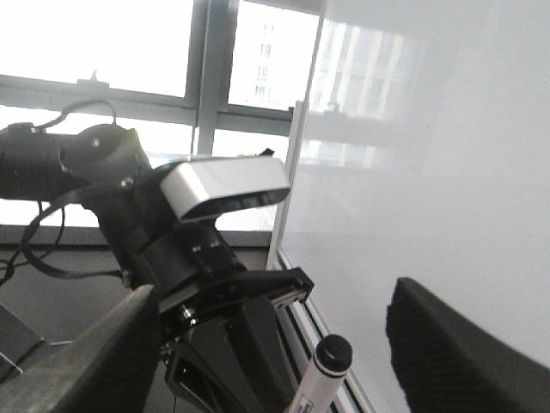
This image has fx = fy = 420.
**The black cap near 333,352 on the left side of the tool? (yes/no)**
No.

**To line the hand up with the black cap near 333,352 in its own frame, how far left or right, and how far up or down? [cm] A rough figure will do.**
Right 2 cm, then down 4 cm.

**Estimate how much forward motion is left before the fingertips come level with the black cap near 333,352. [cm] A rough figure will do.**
3 cm.

